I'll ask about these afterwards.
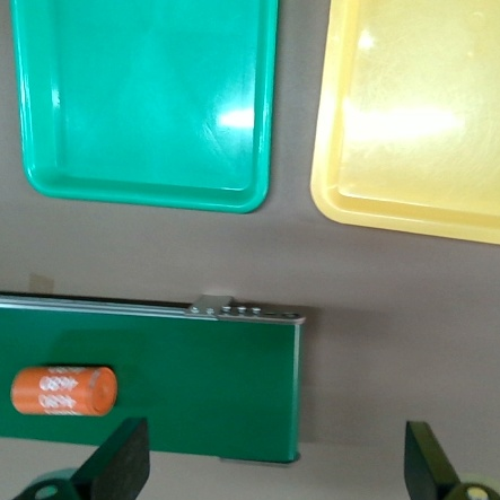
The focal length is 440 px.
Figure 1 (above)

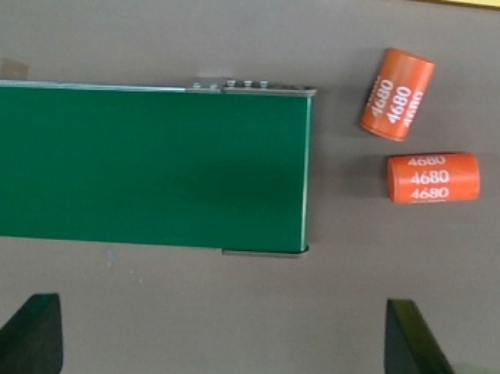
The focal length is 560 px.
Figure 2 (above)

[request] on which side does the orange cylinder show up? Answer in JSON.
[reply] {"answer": "right"}
